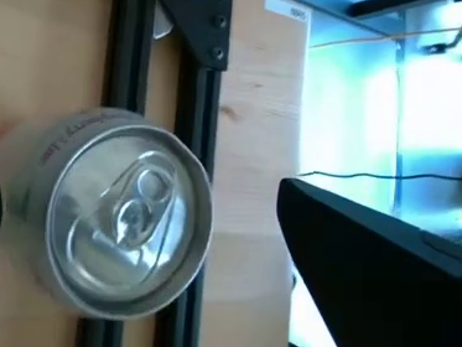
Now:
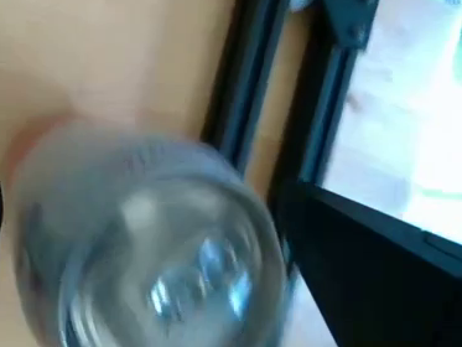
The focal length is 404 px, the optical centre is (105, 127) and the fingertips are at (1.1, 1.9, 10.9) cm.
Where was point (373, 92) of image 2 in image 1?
[246, 101]
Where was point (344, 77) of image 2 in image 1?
[214, 94]
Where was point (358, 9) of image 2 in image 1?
[213, 33]
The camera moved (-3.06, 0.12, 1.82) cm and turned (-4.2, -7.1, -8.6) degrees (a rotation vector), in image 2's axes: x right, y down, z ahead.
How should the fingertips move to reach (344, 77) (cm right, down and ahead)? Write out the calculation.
Same point in image 1: (214, 94)
Lens distortion: small
With the camera's turn undone = (214, 94) rotated by (4.2, 7.1, 8.6) degrees = (277, 83)
Shift in x = 277 - 344 = -67 px
Pixels from centre = 277 - 105 = 172 px
Depth = (focal length * move right - pixels from centre * move ahead) / shift = (404 * (-3.06) - 172 * 1.82) / (-67) = (-1236.24 - 313.04) / (-67) = -1549.28 / (-67) = 23.1 cm
Right of the camera = (x - centre x) * depth / focal length = (344 - 105) * 23.1 / 404 = 13.7 cm
Down from the camera = (y - centre y) * depth / focal length = (77 - 127) * 23.1 / 404 = -2.9 cm
Offset = (right, down, depth) - fingertips = (13.7, -2.9, 23.1) - (1.1, 1.9, 10.9) = (12.6, -4.8, 12.2) cm
Between the fingers? no
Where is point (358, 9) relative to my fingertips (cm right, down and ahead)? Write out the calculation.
Same point in image 1: (213, 33)
Lens distortion: small
With the camera's turn undone = (213, 33) rotated by (4.2, 7.1, 8.6) degrees = (288, 19)
Shift in x = 288 - 358 = -70 px
Pixels from centre = 288 - 105 = 183 px
Depth = (focal length * move right - pixels from centre * move ahead) / shift = (404 * (-3.06) - 183 * 1.82) / (-70) = (-1236.24 - 333.06) / (-70) = -1569.3 / (-70) = 22.4 cm
Right of the camera ≈ 14.2 cm
Down from the camera ≈ -6.6 cm
Offset = (right, down, depth) - fingertips = (14.2, -6.6, 22.4) - (1.1, 1.9, 10.9) = (13.1, -8.5, 11.5) cm
Between the fingers? no
